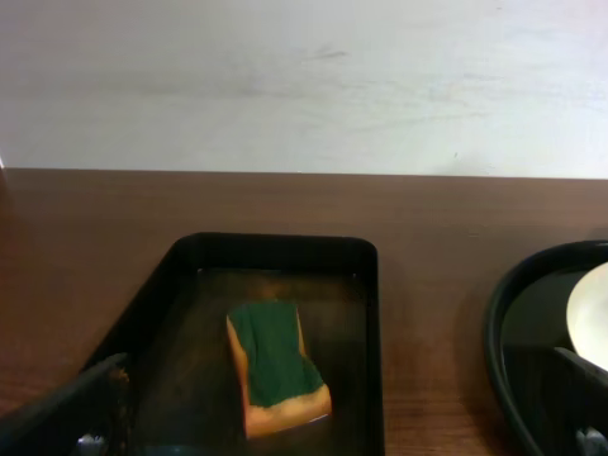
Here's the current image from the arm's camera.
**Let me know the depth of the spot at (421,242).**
0.452 m

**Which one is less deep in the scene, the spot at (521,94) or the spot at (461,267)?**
the spot at (461,267)

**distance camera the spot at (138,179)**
0.644 m

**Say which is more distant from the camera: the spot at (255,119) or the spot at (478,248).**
the spot at (255,119)

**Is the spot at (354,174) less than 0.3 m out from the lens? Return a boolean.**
false

